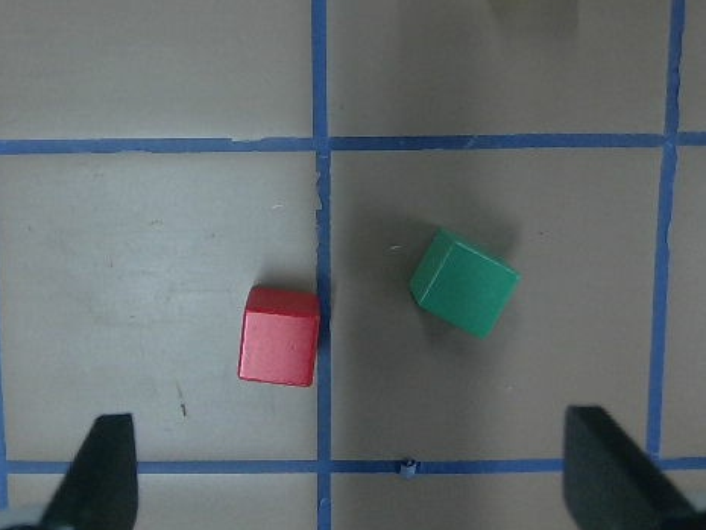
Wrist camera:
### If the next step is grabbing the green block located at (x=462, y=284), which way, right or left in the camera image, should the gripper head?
Right

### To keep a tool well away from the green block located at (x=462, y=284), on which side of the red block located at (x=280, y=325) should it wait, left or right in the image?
Left

